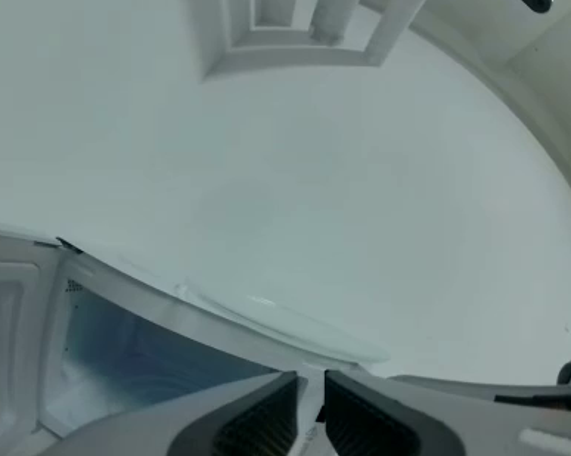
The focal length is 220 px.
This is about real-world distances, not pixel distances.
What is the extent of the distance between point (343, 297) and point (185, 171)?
551 millimetres

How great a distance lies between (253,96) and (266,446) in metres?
0.811

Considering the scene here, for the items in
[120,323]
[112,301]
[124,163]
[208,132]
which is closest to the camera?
[112,301]

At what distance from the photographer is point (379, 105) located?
74.1cm

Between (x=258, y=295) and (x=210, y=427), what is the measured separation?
1.654ft

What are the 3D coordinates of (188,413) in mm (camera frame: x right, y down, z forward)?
(-39, 66, 63)

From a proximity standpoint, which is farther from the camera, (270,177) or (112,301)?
(270,177)

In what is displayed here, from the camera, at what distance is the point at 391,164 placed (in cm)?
68.2

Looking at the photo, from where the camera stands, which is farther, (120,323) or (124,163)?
(124,163)

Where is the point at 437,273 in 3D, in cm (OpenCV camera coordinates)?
(49.0, 13.6, 61.1)

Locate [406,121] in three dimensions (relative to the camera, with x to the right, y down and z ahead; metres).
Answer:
(0.432, -0.412, 0.739)

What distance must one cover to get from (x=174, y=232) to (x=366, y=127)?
2.184ft

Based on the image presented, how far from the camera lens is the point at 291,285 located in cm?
56.2

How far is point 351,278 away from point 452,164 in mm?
620

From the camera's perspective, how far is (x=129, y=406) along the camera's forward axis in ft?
0.782

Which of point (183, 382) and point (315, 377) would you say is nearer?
point (315, 377)

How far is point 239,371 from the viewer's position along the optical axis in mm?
408

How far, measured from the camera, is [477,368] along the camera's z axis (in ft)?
1.795

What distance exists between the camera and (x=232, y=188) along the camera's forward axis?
609mm

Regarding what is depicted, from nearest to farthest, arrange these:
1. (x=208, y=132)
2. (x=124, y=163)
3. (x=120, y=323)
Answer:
1. (x=120, y=323)
2. (x=124, y=163)
3. (x=208, y=132)

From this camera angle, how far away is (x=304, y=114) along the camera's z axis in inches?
27.20

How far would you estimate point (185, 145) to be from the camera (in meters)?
0.626

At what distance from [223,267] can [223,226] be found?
0.106 metres
